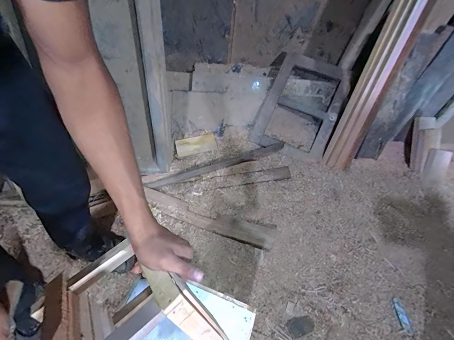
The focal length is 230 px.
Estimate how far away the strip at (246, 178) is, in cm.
105.8
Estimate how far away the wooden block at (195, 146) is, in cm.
119.0
